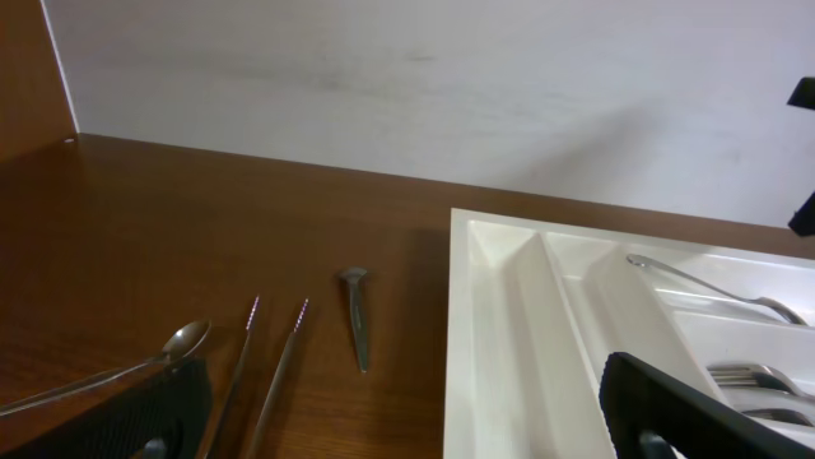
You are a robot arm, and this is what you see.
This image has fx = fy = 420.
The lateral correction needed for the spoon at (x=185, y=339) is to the left.
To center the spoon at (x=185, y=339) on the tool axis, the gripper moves 6.5 inches left and 5.3 inches down.
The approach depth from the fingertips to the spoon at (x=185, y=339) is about 6.6 inches.
